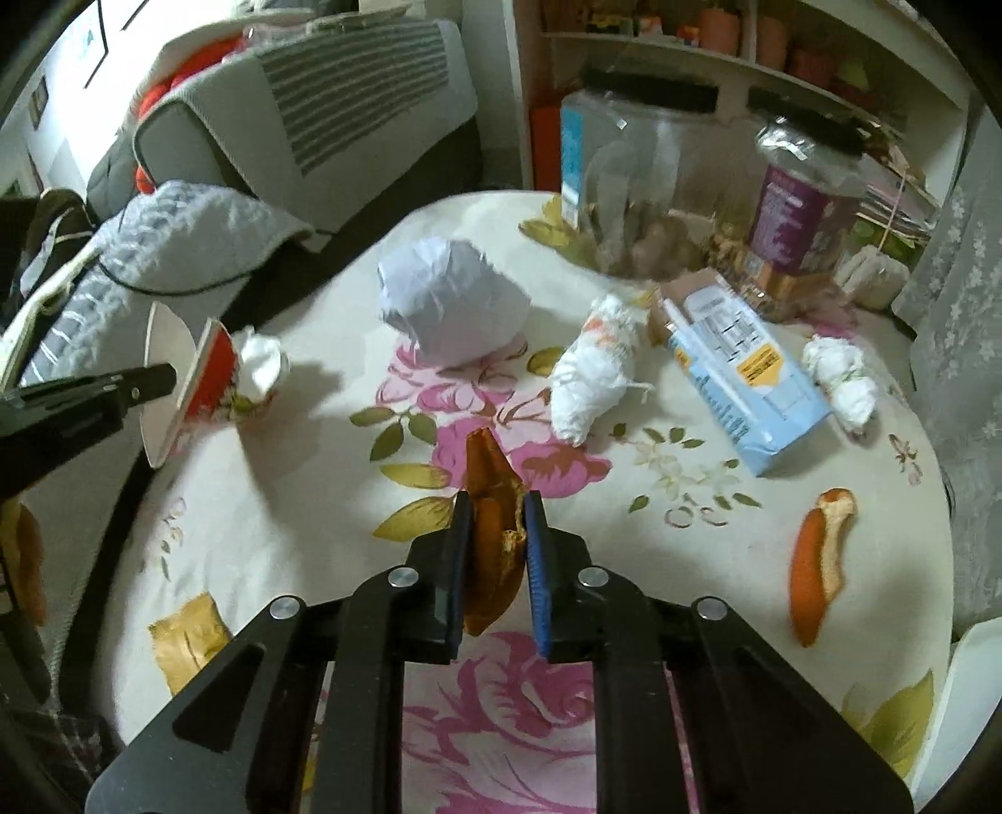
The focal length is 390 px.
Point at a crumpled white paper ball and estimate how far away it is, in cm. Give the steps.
Pixel: (451, 307)
Edge pixels: (409, 338), (487, 260)
Apparent size = √((487 − 409)² + (338 − 260)²) = 110 px
Physical size ≈ 6.1 cm
Distance from the camera = focal length × physical size ÷ apparent size = 390 × 6.1 ÷ 110 = 21.6 cm
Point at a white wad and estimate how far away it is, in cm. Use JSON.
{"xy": [595, 370], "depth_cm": 19.1}
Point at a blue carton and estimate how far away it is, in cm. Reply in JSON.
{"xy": [746, 370], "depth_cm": 18.4}
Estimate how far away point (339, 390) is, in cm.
24.5
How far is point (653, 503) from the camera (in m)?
0.181
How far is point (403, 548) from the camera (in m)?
0.181
